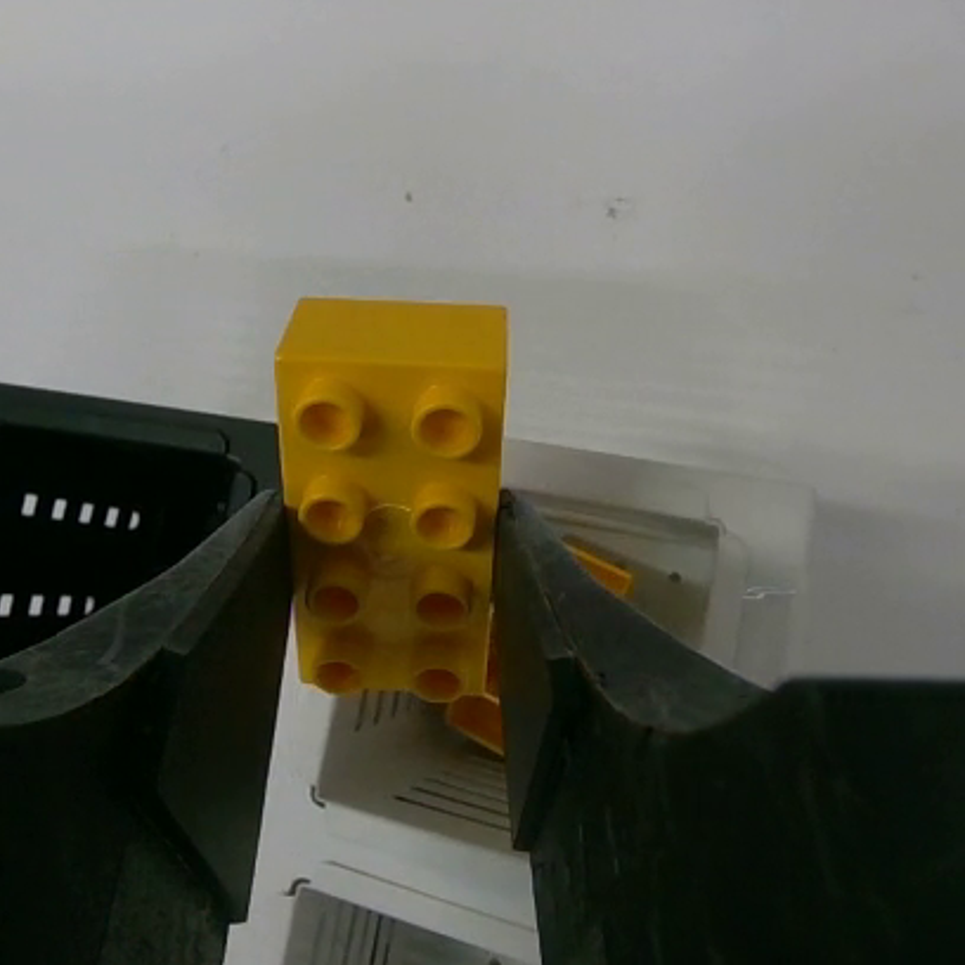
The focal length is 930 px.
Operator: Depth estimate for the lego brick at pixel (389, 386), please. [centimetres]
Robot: 12.6 centimetres.
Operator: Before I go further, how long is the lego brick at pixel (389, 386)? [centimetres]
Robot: 6.2 centimetres.
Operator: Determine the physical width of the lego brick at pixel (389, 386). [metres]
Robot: 0.031 metres.
